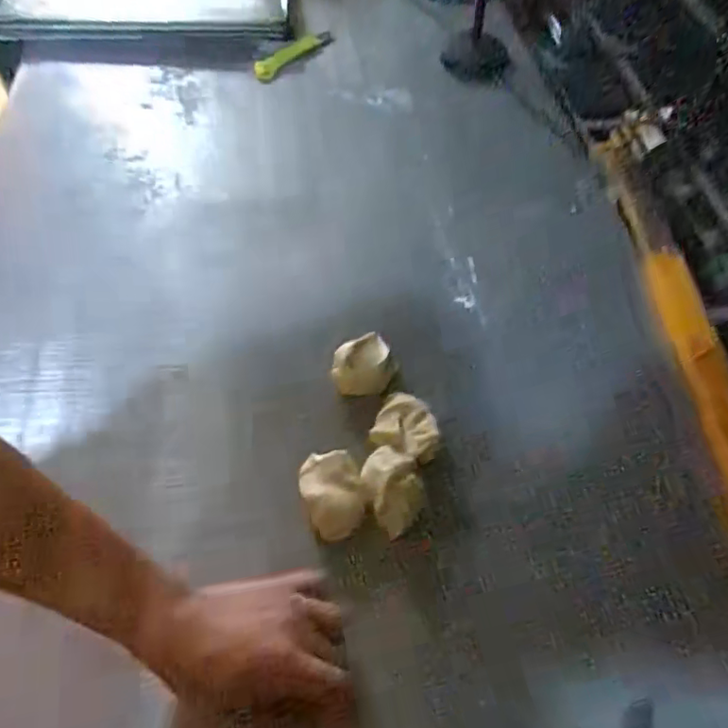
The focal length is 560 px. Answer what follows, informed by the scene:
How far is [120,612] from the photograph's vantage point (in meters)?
0.357

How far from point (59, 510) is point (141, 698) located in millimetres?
170

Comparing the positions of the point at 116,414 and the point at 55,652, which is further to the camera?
the point at 116,414

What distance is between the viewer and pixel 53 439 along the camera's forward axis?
0.500 metres

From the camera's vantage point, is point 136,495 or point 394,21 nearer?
point 136,495

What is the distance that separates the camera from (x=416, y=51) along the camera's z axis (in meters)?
0.899

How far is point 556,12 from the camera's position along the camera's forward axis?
0.933 meters

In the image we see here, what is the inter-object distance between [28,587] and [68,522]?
1.73 inches

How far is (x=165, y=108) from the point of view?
806mm

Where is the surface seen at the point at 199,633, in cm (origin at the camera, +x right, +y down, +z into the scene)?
(-11.1, 18.2, 37.6)

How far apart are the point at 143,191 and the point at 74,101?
0.227 metres

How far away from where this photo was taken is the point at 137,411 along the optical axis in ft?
1.758

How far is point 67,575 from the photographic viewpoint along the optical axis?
1.137 feet

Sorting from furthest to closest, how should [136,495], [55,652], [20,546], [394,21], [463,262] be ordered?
[394,21], [463,262], [136,495], [55,652], [20,546]

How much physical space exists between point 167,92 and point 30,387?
508 millimetres

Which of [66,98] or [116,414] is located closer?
[116,414]

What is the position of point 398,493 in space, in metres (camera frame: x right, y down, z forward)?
(0.030, 0.110, 0.474)

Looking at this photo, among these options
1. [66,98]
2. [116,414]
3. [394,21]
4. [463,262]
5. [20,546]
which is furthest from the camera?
[394,21]

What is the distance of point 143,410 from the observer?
538 millimetres

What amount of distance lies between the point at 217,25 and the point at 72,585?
0.891 meters

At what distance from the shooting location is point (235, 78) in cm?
84.4

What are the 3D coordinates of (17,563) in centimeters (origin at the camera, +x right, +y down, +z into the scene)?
(-20.9, 12.0, 33.5)

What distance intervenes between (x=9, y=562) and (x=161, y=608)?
9.6 centimetres
